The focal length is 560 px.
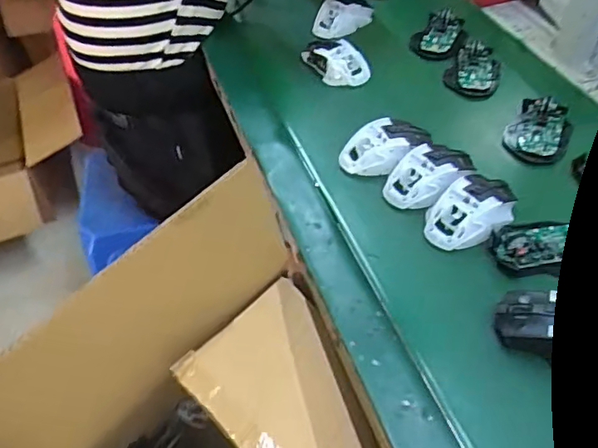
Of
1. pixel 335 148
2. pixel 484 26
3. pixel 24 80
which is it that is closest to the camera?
pixel 335 148

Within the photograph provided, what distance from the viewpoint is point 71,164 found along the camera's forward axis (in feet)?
5.46

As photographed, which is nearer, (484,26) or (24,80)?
(484,26)

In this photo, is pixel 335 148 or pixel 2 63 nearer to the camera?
pixel 335 148

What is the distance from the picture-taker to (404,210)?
631 mm

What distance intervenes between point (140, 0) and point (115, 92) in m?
0.16

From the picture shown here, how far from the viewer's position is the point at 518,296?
52.3cm

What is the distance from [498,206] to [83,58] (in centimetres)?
65.3

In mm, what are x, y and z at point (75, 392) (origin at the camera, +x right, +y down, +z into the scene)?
(-190, 144, 482)

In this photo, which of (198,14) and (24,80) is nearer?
(198,14)

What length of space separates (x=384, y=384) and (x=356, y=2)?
0.61 meters

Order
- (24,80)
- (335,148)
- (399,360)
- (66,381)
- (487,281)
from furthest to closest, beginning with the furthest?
1. (24,80)
2. (335,148)
3. (487,281)
4. (399,360)
5. (66,381)

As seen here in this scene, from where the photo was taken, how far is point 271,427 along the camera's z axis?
0.51 m

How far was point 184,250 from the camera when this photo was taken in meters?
0.49

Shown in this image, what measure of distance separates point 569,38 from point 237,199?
22.98 inches

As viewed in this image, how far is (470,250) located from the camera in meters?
0.59

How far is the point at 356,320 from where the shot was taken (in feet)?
1.77

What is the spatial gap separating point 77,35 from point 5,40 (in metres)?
1.18

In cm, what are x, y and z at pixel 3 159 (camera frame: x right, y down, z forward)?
(-89.0, -19.4, 170.1)

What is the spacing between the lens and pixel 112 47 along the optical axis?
2.778ft

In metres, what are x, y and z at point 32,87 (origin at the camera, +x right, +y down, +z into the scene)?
(-0.786, -0.404, 1.667)

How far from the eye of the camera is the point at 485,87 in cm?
76.9

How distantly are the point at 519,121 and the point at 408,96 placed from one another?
0.500 ft
